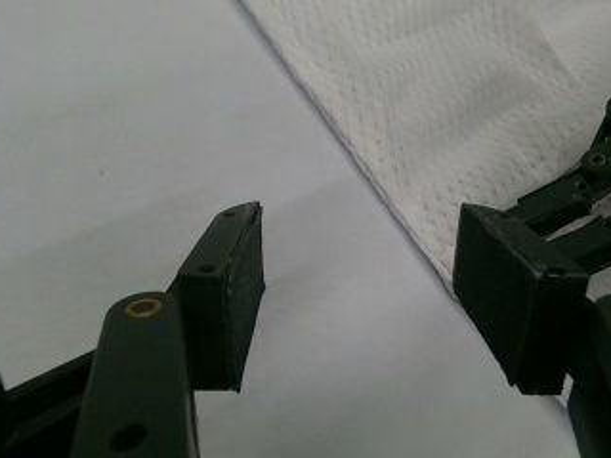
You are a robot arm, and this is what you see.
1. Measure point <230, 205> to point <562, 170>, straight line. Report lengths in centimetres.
15.4cm
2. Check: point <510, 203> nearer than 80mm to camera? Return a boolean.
False
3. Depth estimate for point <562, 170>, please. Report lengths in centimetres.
19.0cm
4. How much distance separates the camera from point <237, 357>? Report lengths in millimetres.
81mm
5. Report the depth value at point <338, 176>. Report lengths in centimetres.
16.9cm
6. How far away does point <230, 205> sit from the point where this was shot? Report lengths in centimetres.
15.3cm
